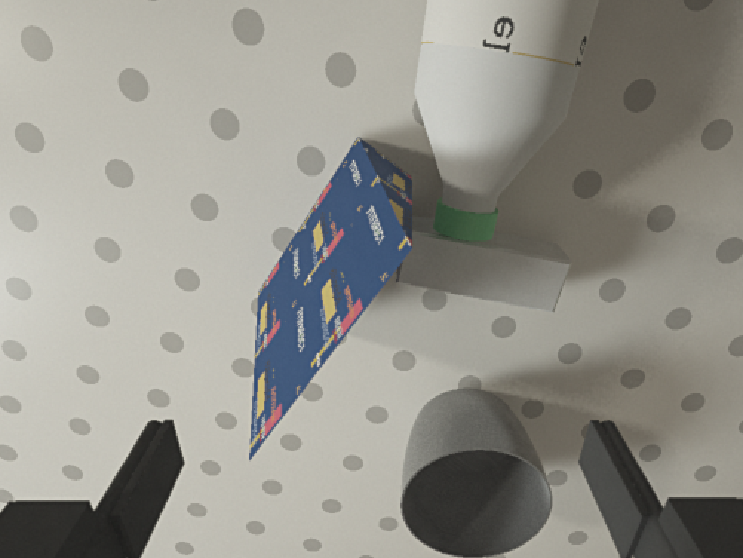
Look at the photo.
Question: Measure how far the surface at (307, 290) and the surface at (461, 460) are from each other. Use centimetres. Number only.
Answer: 19

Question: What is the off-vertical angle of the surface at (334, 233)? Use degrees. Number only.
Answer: 16

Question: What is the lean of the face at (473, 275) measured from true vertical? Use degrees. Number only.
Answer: 90

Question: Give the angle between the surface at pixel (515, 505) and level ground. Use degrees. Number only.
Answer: 86

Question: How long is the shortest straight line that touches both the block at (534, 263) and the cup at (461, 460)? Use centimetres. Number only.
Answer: 7

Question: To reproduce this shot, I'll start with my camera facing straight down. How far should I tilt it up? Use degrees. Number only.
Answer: 22

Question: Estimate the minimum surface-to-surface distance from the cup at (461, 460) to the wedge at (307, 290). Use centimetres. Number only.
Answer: 9

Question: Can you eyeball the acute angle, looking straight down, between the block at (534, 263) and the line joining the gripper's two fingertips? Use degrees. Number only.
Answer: 10

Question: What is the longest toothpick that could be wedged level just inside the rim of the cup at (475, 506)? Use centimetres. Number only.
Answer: 8

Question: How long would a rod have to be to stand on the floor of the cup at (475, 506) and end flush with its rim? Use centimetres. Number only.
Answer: 6

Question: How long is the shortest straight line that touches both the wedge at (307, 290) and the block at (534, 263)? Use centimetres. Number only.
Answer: 1

